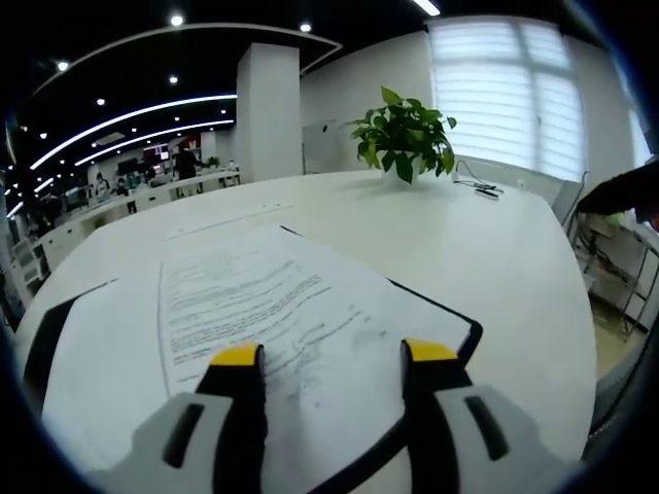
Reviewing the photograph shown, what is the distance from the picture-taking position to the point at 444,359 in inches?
2.93

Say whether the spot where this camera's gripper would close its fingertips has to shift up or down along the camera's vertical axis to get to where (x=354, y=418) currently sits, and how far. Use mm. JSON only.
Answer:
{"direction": "down", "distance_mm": 21}

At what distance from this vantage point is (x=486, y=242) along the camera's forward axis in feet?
0.903

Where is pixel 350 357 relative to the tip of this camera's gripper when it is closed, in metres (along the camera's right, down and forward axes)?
(0.007, 0.005, -0.005)

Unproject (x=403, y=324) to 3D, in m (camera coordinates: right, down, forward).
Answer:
(0.047, 0.052, 0.132)

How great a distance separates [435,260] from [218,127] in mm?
7298

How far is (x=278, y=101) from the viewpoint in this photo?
7.558 feet

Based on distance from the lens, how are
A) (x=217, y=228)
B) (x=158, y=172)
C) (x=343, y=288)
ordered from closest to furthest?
1. (x=343, y=288)
2. (x=217, y=228)
3. (x=158, y=172)

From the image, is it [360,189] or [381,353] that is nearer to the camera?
[381,353]

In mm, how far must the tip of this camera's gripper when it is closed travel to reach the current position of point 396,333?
39

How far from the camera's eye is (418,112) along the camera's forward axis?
61.4 cm

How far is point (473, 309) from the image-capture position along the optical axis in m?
0.151

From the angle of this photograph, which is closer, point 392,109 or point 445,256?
point 445,256

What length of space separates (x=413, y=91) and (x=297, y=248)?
266.2 centimetres

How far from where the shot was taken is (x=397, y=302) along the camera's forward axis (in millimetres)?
154

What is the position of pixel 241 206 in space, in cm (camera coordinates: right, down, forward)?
(-23.0, -10.2, 51.2)

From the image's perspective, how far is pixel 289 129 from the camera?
257.2 centimetres

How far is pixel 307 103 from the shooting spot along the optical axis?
11.160ft

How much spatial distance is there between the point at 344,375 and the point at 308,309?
2.40 inches

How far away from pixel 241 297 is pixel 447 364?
15.4 cm

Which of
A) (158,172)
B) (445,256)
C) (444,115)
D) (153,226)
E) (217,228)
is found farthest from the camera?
(158,172)

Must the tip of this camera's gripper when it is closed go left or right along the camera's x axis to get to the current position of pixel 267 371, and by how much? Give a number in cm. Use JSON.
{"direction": "left", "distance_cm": 3.9}

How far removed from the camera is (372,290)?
0.169m

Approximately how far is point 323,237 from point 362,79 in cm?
317.0

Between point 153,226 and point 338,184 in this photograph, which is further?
point 338,184

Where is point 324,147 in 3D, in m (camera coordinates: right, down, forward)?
(-0.109, -1.534, 3.127)

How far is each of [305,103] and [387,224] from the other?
414.7 centimetres
